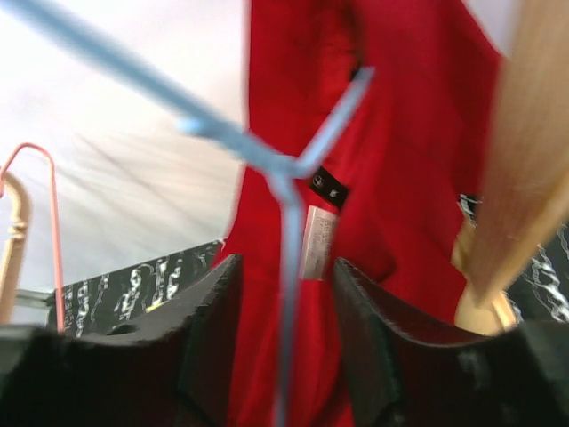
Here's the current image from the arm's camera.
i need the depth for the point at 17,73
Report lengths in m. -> 0.319 metres.
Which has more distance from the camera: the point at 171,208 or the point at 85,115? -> The point at 171,208.
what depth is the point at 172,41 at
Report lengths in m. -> 0.311 metres.
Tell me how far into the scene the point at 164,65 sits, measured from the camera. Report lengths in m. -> 0.331 metres.
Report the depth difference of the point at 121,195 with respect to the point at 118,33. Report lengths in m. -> 0.225 metres.
